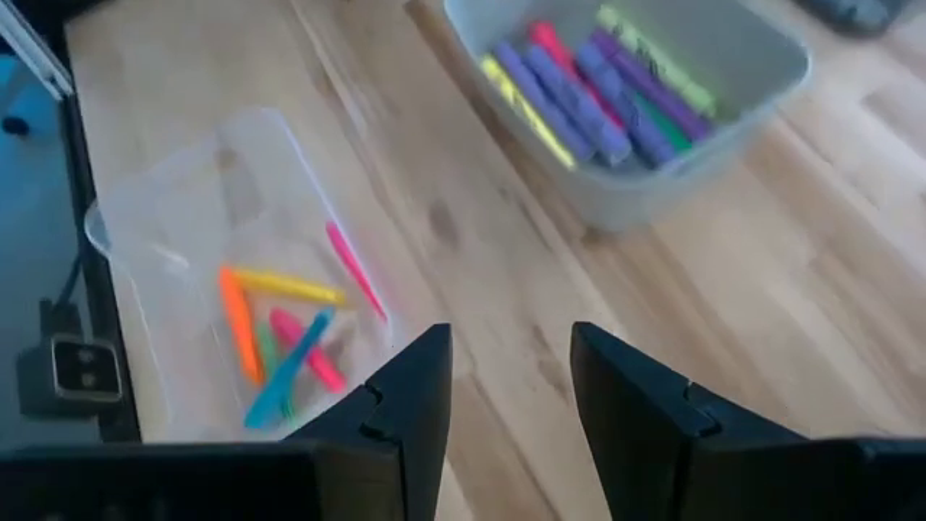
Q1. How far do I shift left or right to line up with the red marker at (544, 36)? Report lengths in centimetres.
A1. right: 4.6 cm

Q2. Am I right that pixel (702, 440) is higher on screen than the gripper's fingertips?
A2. no

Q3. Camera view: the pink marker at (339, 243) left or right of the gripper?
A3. left

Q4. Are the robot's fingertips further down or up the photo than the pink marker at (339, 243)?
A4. down

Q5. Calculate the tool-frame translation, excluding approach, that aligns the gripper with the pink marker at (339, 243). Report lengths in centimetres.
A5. left: 10.7 cm, then down: 5.2 cm

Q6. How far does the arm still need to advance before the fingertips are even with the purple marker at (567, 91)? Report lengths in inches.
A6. about 10.0 in

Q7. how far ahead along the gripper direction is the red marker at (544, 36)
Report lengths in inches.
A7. about 12.0 in

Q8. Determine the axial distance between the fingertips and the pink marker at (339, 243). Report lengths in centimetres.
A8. about 23.2 cm

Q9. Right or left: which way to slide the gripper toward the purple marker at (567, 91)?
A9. right

